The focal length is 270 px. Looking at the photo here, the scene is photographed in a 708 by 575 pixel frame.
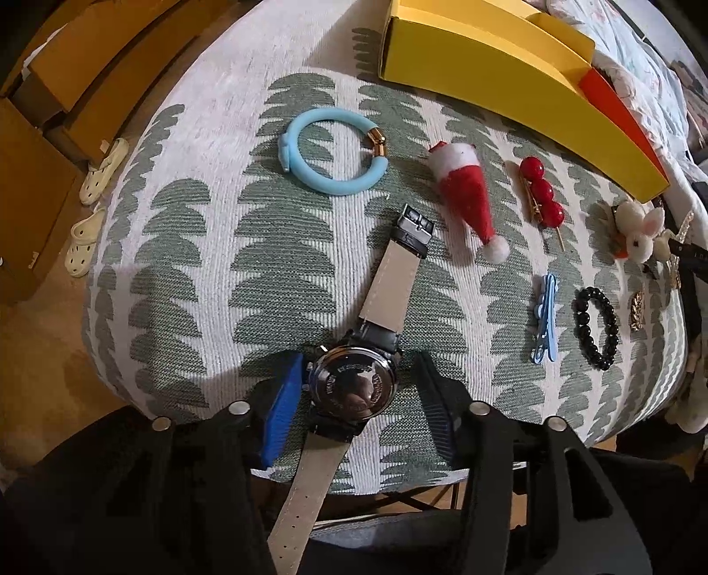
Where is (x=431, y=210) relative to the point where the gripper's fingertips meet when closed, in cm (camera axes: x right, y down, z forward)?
(4.2, -7.8, 1.3)

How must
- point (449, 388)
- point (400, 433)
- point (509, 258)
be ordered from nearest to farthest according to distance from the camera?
point (449, 388)
point (400, 433)
point (509, 258)

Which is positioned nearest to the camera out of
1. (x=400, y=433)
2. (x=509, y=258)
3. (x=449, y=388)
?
(x=449, y=388)

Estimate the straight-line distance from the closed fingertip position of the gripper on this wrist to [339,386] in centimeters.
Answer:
2.9

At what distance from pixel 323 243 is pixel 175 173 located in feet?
0.34

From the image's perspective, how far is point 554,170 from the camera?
0.17 meters

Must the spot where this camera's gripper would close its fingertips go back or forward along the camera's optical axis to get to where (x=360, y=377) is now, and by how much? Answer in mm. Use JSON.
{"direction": "back", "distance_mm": 28}

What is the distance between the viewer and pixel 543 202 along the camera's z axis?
0.494 feet

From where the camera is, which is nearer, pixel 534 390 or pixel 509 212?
pixel 534 390

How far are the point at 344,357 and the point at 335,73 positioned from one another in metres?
0.19

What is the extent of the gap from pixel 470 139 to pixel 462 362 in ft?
0.50

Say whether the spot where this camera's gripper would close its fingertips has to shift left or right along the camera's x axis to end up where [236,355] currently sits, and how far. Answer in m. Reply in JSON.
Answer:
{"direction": "left", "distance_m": 0.052}

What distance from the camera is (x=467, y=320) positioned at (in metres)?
0.13

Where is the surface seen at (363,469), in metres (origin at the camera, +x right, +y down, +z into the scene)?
(0.004, 0.097, 0.123)

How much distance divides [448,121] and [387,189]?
86 mm

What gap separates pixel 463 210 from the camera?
0.435 ft

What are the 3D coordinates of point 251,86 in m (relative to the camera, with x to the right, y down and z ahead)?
(-0.076, -0.147, 0.148)

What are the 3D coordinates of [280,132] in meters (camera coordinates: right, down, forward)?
(-0.044, -0.091, 0.137)

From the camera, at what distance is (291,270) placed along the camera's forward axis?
0.389 ft

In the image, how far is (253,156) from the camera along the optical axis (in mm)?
131

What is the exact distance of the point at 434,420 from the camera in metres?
0.08

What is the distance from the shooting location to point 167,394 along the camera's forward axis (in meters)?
0.10

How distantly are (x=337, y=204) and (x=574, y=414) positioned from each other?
0.21 meters

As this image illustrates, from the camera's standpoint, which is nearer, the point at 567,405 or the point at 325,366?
the point at 325,366

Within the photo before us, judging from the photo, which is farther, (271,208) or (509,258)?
(509,258)

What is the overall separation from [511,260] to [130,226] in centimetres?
23.3

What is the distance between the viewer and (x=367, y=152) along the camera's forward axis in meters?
0.15
